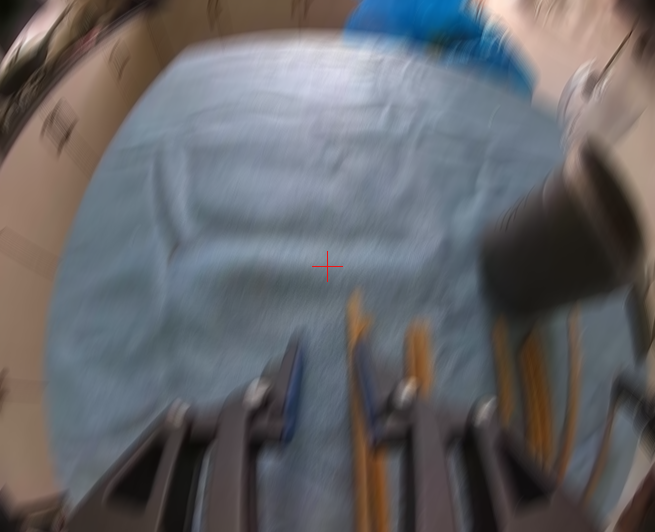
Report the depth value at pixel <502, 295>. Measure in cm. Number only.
13.6

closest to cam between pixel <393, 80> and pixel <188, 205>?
pixel <188, 205>

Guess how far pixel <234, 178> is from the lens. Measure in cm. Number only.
16.8

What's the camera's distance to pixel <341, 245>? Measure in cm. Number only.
15.4

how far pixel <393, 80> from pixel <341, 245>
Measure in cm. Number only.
21.2

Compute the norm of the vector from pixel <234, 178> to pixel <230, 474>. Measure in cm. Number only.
17.1

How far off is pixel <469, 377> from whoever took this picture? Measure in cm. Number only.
13.0

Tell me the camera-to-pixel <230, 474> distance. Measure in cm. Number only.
4.3

